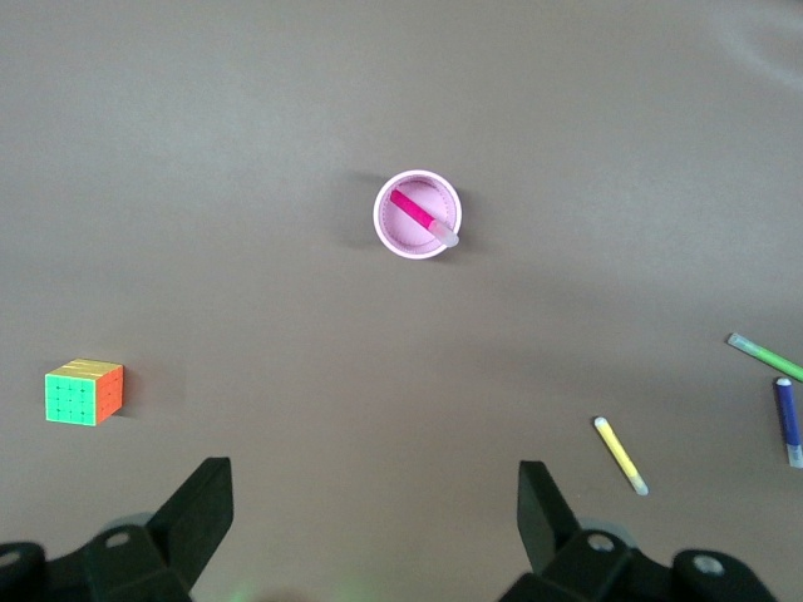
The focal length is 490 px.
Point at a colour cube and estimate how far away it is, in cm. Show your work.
Location: (84, 389)
Edge pixels: (84, 359), (84, 424)
Size in the image = 424 - 359 = 65 px
Physical size ≈ 8.4 cm
Depth = focal length × physical size / size in the image = 490 × 8.4 / 65 = 63.3 cm
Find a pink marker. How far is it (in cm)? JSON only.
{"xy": [403, 201], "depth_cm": 55.3}
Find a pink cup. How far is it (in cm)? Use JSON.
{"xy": [397, 226], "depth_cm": 59.1}
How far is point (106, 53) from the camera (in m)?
0.555
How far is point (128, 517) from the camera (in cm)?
67.3
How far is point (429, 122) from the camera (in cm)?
57.3
